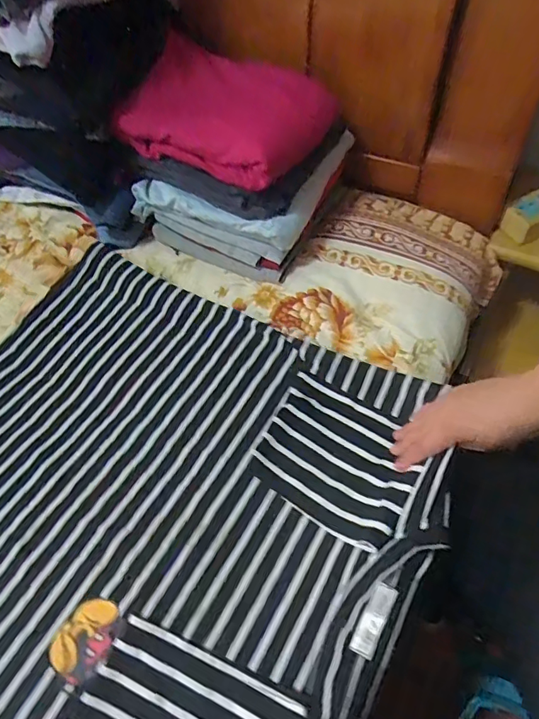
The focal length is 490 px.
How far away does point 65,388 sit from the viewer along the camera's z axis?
606 mm

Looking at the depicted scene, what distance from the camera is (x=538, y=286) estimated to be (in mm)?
785

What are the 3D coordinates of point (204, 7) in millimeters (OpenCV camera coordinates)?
(-96, -522, 729)

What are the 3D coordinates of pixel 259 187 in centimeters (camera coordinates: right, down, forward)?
(-1.1, -20.1, 57.5)

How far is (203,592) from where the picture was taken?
0.465 metres

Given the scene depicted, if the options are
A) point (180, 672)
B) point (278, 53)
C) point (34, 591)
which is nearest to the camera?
point (180, 672)

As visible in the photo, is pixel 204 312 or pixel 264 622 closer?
pixel 264 622

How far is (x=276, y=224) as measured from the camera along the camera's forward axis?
61.0 centimetres

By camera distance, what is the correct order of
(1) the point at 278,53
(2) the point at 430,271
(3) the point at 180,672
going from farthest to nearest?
1. (1) the point at 278,53
2. (2) the point at 430,271
3. (3) the point at 180,672

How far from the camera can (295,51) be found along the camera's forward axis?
2.232 feet

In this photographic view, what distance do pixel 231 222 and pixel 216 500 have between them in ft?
1.136

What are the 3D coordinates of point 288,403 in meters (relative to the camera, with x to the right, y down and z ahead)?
(0.021, 0.050, 0.558)

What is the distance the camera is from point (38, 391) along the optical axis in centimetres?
60.9

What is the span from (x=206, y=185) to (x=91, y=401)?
307 mm

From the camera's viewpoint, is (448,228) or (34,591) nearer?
(34,591)

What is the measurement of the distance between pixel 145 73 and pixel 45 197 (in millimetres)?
283

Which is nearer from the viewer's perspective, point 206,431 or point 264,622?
point 264,622

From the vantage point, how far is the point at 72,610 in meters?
0.455

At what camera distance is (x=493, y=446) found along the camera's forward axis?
440mm

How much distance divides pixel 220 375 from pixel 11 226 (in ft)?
1.462

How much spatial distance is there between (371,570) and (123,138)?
0.577 metres

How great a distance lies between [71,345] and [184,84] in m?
0.365

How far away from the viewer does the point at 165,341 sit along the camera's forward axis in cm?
63.5
